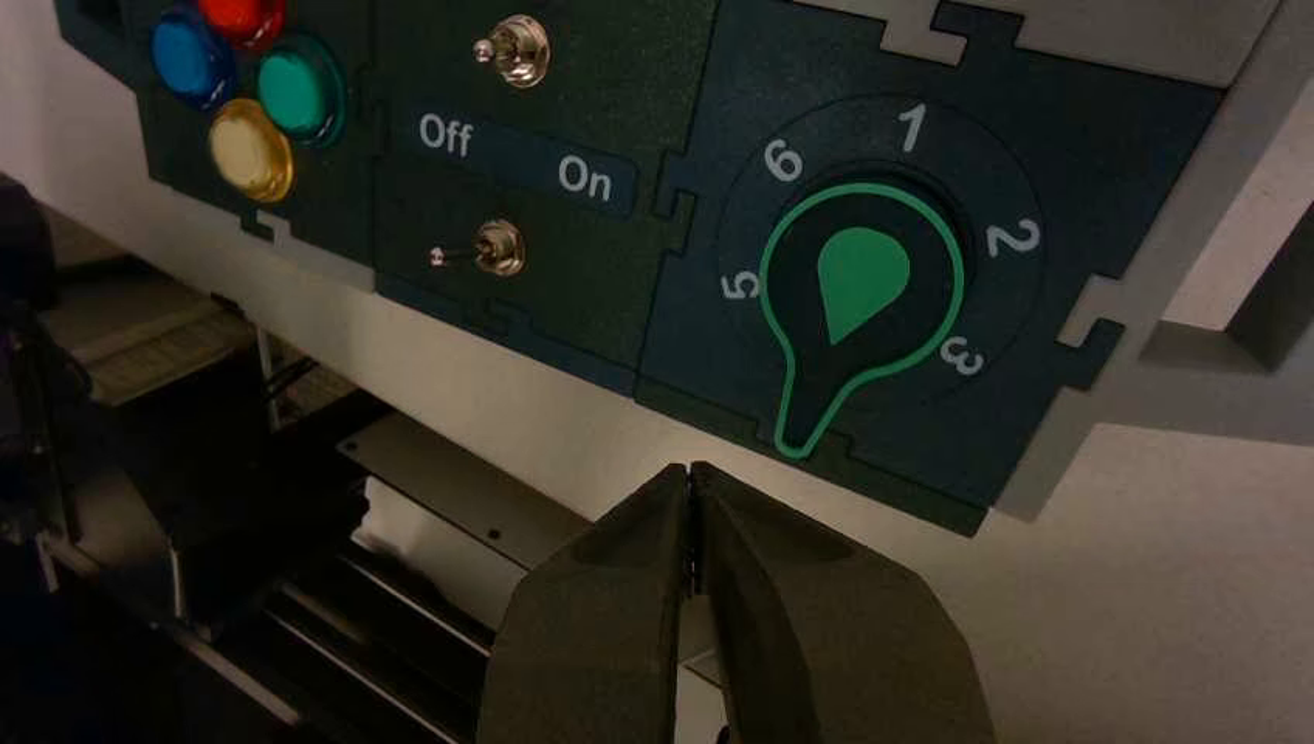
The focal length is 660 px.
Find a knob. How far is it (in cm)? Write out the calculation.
Location: (862, 285)
Edges: (769, 323), (963, 303)
Span in the image = √((963 - 769)² + (323 - 303)²) = 195 px
True span ≈ 3.9 cm
Distance from the camera = focal length × true span / span in the image = 660 × 3.9 / 195 = 13.2 cm
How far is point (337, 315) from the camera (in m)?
0.358
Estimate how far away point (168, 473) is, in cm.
34.5
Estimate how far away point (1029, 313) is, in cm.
14.4
